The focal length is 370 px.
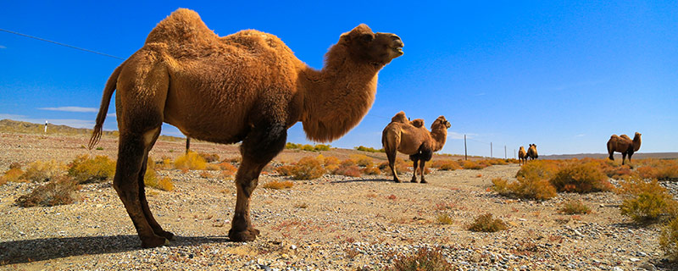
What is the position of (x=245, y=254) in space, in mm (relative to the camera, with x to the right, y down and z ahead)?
(-1120, 1424, 4379)

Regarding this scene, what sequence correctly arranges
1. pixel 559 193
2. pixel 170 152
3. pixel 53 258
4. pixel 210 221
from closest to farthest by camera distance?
pixel 53 258 → pixel 210 221 → pixel 559 193 → pixel 170 152

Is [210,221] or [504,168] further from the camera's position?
[504,168]

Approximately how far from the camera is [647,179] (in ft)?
53.5

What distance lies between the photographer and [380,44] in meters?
5.17

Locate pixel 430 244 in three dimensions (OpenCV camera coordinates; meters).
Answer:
(1.32, 1.58, 5.30)

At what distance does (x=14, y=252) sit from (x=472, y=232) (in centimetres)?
664

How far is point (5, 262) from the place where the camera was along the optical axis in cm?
405

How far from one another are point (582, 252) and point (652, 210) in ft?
10.0

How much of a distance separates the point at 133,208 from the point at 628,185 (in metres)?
11.7

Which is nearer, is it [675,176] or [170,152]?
[675,176]

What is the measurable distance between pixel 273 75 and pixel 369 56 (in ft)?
4.63

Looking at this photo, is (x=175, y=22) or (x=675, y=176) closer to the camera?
(x=175, y=22)

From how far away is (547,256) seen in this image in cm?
484

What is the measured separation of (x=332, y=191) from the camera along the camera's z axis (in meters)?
12.6

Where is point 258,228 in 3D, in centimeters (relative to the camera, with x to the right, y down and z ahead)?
(-139, 159, 629)

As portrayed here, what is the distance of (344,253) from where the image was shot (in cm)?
463

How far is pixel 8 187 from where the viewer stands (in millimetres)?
8594

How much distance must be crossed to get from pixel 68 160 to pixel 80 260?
17.1 meters

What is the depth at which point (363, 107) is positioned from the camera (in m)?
5.14

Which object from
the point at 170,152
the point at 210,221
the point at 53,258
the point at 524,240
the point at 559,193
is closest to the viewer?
the point at 53,258

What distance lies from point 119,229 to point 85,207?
1824 millimetres

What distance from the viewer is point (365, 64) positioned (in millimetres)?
5246
